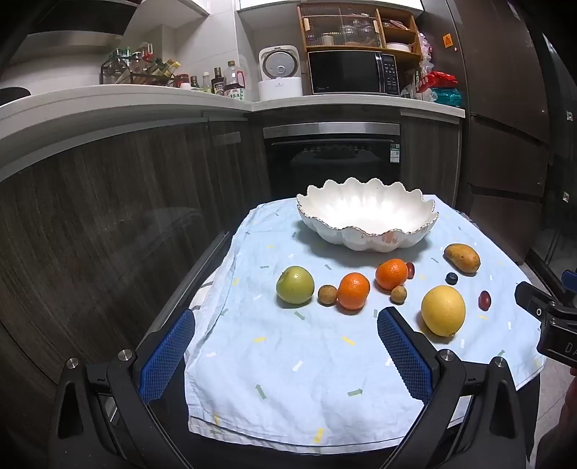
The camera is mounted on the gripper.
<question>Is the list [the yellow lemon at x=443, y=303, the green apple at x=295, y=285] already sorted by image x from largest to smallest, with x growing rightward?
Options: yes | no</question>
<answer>yes</answer>
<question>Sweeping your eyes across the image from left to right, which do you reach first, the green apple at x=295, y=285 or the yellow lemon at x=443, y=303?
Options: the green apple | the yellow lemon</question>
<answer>the green apple</answer>
